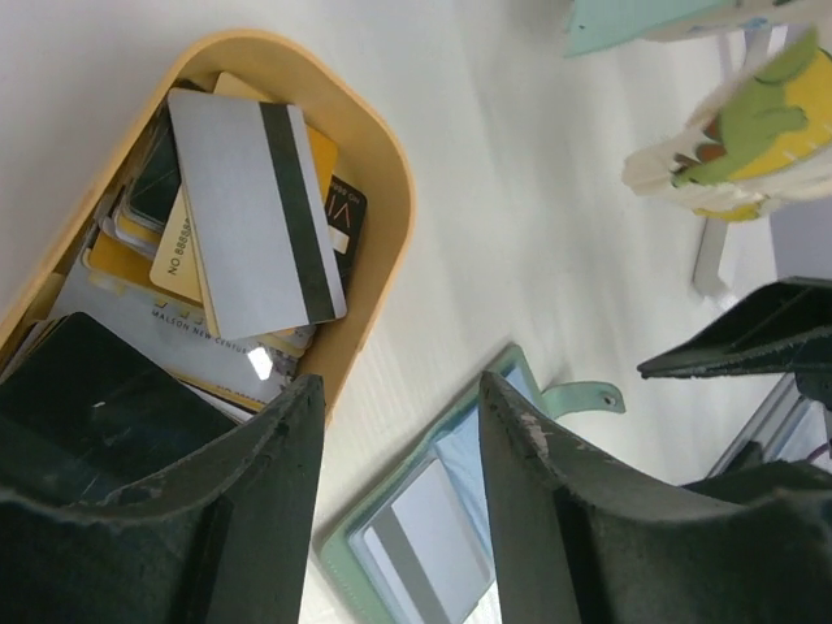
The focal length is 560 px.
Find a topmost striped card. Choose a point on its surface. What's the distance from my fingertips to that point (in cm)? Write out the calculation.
Where the fingertips would meet: pixel (399, 384), depth ≈ 14.9 cm
Topmost striped card: pixel (269, 272), depth ≈ 20.0 cm
Ahead = object depth - fingertip depth = 20.0 - 14.9 = 5.1 cm
Right of the fingertips ≈ -4.7 cm
Down from the fingertips ≈ -3.4 cm
Straight-line distance = √(ahead² + right² + down²) = √(5.1² + (-4.7)² + (-3.4)²) = 7.7 cm
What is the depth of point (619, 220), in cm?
39.4
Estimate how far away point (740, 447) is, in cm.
52.9
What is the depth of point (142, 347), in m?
0.185
